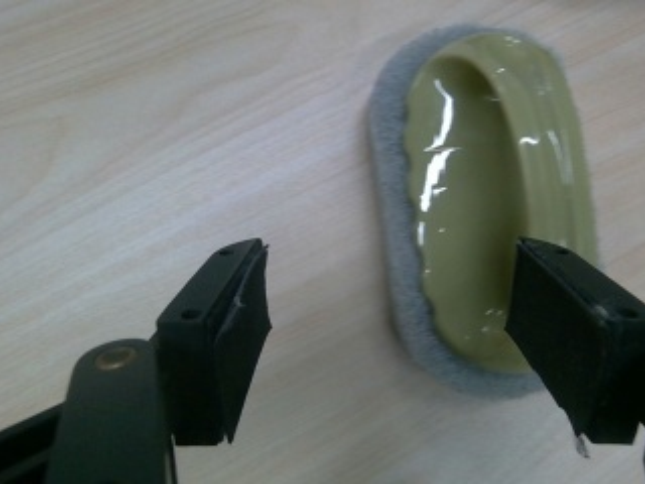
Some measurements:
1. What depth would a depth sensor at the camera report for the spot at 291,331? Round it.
Approx. 17 centimeters.
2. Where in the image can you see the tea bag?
Can't see any tea bag.
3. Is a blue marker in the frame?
No.
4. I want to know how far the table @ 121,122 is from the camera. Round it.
Approx. 17 centimeters.
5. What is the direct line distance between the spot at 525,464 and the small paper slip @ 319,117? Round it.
Not visible.
